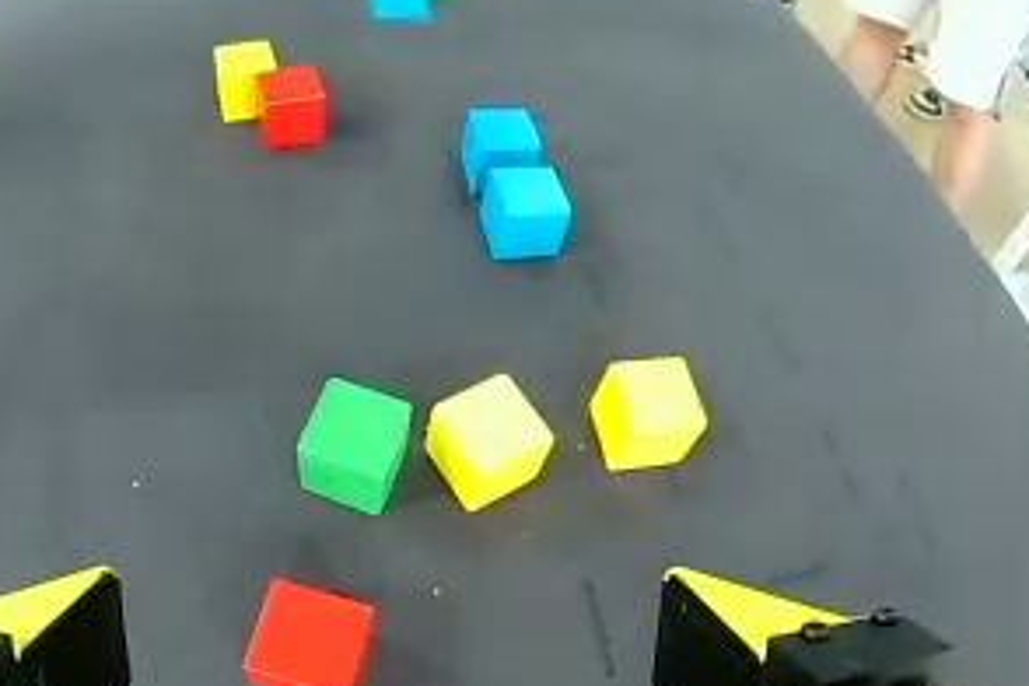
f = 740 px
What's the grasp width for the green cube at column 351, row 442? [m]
0.032 m
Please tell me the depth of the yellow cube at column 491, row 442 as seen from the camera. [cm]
23.6 cm
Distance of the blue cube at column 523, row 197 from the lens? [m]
0.312 m
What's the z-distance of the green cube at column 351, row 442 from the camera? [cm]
23.1 cm
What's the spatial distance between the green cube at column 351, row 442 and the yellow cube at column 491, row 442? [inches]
1.8 in
